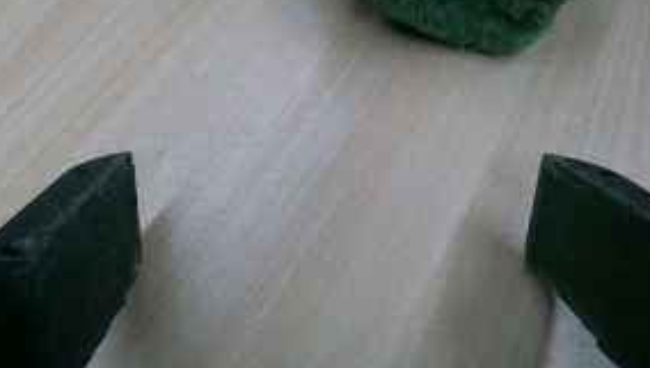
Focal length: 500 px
Estimate how far from the lens the spot at (406, 334) is.
A: 14.1 cm
B: 9.8 cm
-> B
How far apart, point to point, are the spot at (406, 334) and the spot at (179, 179)?
A: 5.7 cm
B: 10.8 cm
C: 3.0 cm
D: 20.5 cm
-> A
From the spot at (360, 181), how far is the spot at (300, 115)?
-> 2.1 cm.
please estimate depth for the spot at (179, 179)
A: 20.8 cm
B: 5.5 cm
C: 10.8 cm
-> C
